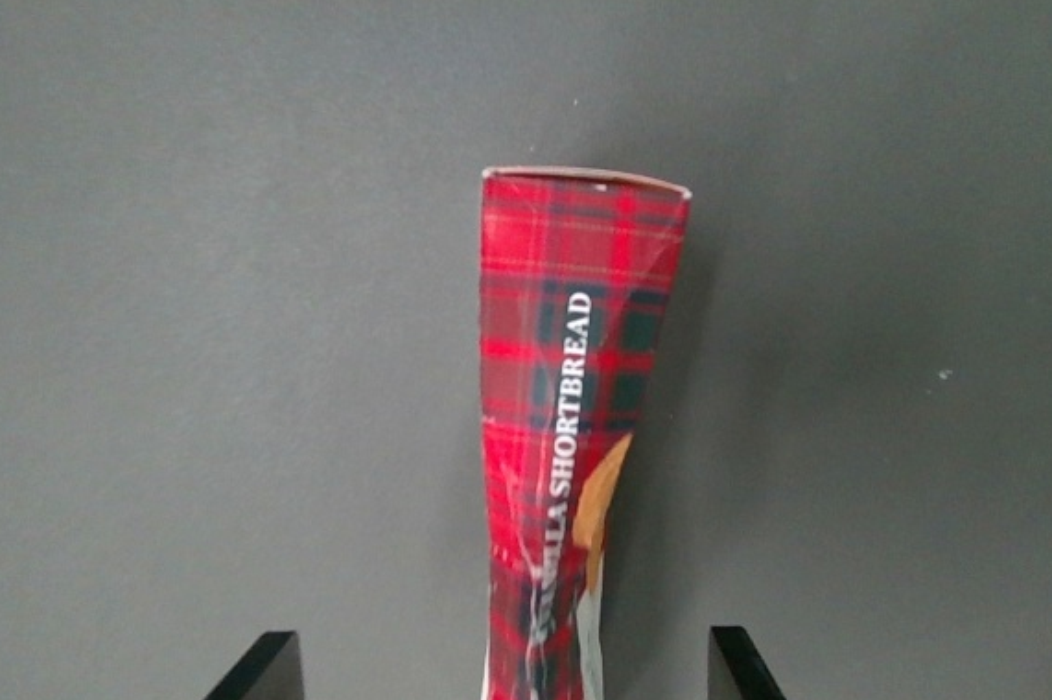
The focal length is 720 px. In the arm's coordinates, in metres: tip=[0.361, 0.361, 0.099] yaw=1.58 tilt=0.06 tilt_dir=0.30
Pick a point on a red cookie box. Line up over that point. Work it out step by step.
Red cookie box: at (577, 474)
Going straight down, the gripper lands at: (499, 636)
Gap right in the image: about 0.017 m
Gap up in the image: about 0.043 m
Image right, in the arm's axes = (cos(yaw), sin(yaw)) = (cos(1.58), sin(1.58)) = (-0.009, 1.000)
Image up, in the arm's axes = (-sin(yaw), cos(yaw)) = (-1.000, -0.009)
Move = gap right * image right + gap up * image up = 0.017 * (-0.009, 1.000) + 0.043 * (-1.000, -0.009) = (-0.043, 0.017) m
Target = tip + move = (0.361, 0.361) + (-0.043, 0.017) = (0.318, 0.378) m
Distance to move = sqrt((-0.043)^2 + 0.017^2) = 0.046 m
Lined up before moving (within 0.02 m)? 0.046 >= 0.02, so no
